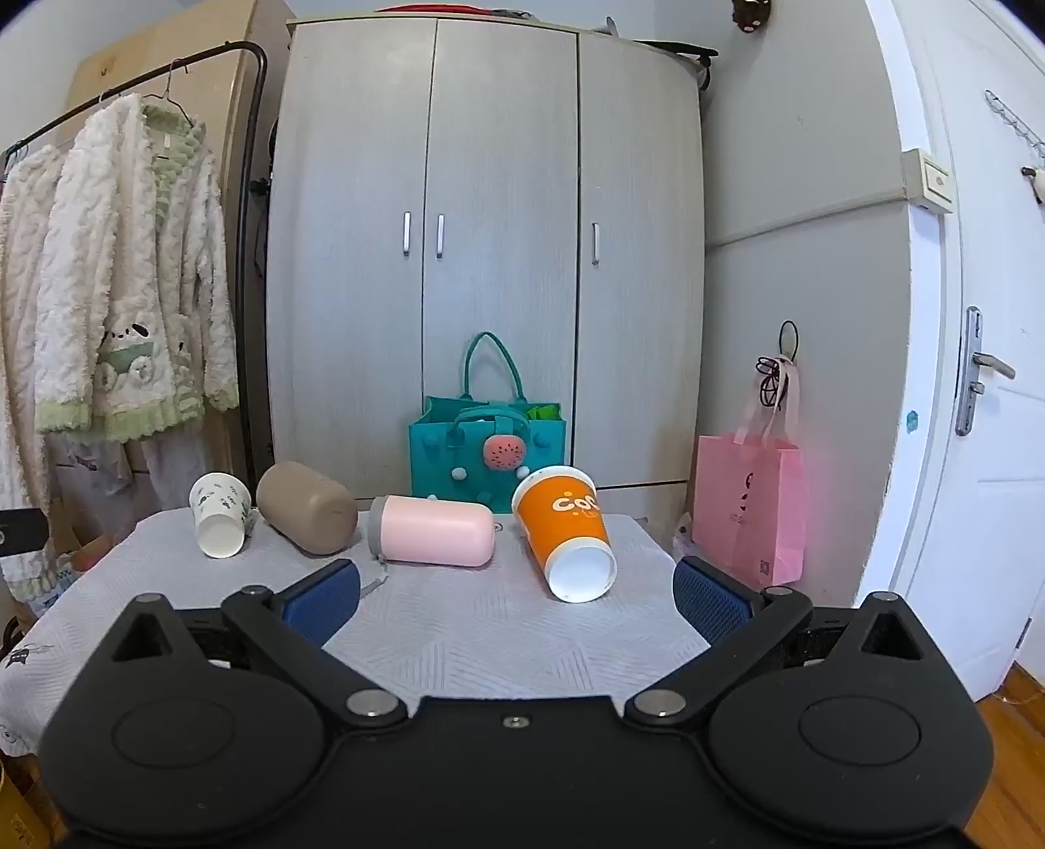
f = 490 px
Query: Given a 3 cm finger opening, is the pink bottle narrow enough?
Result: no
Query: From this view, does the orange cup at pixel (x=556, y=505) appear narrower than 9 cm?
Result: yes
Query: For a robot that picked up the teal bag at pixel (x=473, y=449), which way would it carry it to reach the white paper cup at pixel (x=219, y=499), left or right in the frame?
Result: left
Query: Seen from the camera, does the teal bag at pixel (x=473, y=449) have to move closer or farther to get over to the pink bottle?
Result: closer
Query: Relative to the pink bottle, which way is the white paper cup at pixel (x=219, y=499) in the photo: right or left?
Result: left
Query: which direction does the orange cup at pixel (x=556, y=505) need to be dragged to reach the white paper cup at pixel (x=219, y=499), right or left?
Result: left
Query: If the teal bag at pixel (x=473, y=449) were pushed to the white paper cup at pixel (x=219, y=499), would it move closer to the viewer or farther from the viewer?
Result: closer
